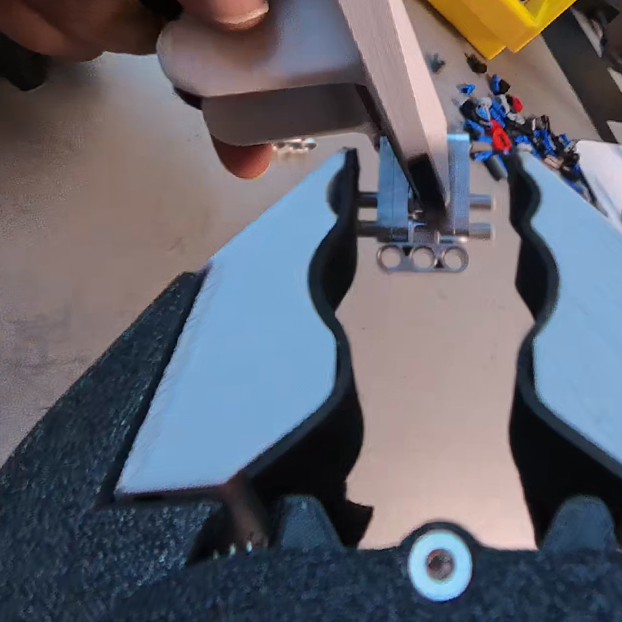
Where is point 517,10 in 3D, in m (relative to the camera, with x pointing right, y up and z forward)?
(0.136, 0.203, 0.322)

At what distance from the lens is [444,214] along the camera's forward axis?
0.13m

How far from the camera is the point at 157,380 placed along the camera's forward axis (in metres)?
0.08

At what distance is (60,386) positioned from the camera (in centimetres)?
17.6

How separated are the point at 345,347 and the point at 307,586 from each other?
0.03m

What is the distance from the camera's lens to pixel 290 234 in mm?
106

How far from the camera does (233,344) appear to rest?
0.09 m

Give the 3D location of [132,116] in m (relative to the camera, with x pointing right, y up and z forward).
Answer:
(-0.066, 0.075, 0.218)

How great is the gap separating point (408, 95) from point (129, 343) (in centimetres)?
7.9

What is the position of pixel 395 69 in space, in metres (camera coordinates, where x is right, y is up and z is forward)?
(0.019, 0.057, 0.121)

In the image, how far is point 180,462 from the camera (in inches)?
2.91

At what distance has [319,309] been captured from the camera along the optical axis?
9.0 cm

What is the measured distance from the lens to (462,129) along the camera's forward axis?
1.040ft

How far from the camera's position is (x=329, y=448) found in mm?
76
